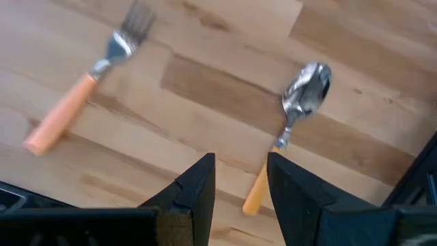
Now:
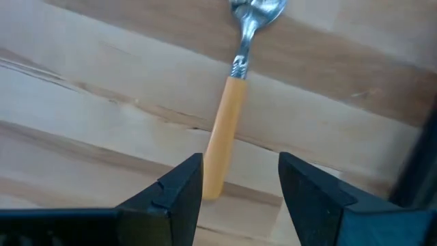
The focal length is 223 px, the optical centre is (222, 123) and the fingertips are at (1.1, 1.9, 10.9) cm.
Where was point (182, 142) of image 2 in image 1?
[239, 180]
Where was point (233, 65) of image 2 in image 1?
[278, 137]
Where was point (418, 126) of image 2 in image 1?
[392, 185]
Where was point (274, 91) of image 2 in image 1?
[300, 154]
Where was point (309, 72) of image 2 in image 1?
[326, 145]
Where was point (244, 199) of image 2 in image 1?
[271, 217]
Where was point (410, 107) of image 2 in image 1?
[388, 173]
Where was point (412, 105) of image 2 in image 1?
[390, 172]
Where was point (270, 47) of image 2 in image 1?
[304, 129]
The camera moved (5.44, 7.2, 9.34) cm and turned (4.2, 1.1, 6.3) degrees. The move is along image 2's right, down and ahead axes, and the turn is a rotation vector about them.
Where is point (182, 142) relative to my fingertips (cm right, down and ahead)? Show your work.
Same point in image 1: (239, 180)
Lens distortion: small
With the camera's turn undone = (239, 180) rotated by (-4.2, -1.1, -6.3) degrees = (242, 196)
Shift in x = 242 - 182 = 60 px
Pixels from centre = 242 - 222 = 20 px
Depth = (focal length * move right - pixels from centre * move ahead) / shift = (223 * 5.44 - 20 * 9.34) / 60 = (1213.12 - 186.8) / 60 = 1026.32 / 60 = 17.1 cm
Right of the camera = (x - centre x) * depth / focal length = (182 - 222) * 17.1 / 223 = -3.1 cm
Down from the camera = (y - centre y) * depth / focal length = (142 - 123) * 17.1 / 223 = 1.5 cm
Offset = (right, down, depth) - fingertips = (-3.1, 1.5, 17.1) - (1.1, 1.9, 10.9) = (-4.2, -0.4, 6.2) cm
Would closing now pinch that exact spot? no
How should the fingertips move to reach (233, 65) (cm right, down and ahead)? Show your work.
Same point in image 1: (278, 137)
Lens distortion: small
With the camera's turn undone = (278, 137) rotated by (-4.2, -1.1, -6.3) degrees = (276, 147)
Shift in y = 147 - 65 = 82 px
Pixels from centre = 147 - 123 = 24 px
Depth = (focal length * move down - pixels from centre * move ahead) / shift = (223 * 7.2 - 24 * 9.34) / 82 = (1605.6 - 224.16) / 82 = 1381.44 / 82 = 16.8 cm
Right of the camera = (x - centre x) * depth / focal length = (233 - 222) * 16.8 / 223 = 0.8 cm
Down from the camera = (y - centre y) * depth / focal length = (65 - 123) * 16.8 / 223 = -4.4 cm
Offset = (right, down, depth) - fingertips = (0.8, -4.4, 16.8) - (1.1, 1.9, 10.9) = (-0.3, -6.3, 5.9) cm
Would closing now pinch that exact spot? no
